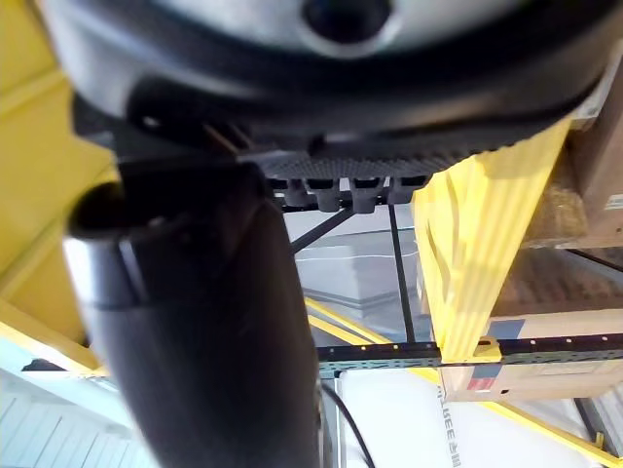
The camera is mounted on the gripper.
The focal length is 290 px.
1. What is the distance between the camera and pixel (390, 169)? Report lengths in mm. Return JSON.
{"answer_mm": 79}
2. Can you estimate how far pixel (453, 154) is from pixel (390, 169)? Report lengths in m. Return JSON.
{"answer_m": 0.016}
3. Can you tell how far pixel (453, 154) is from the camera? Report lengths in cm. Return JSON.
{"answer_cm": 6.9}
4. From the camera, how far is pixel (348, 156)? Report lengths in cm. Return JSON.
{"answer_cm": 7.1}
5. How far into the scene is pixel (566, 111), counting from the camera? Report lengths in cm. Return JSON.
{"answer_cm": 6.2}
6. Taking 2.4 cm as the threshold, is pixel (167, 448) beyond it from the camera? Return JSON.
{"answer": true}
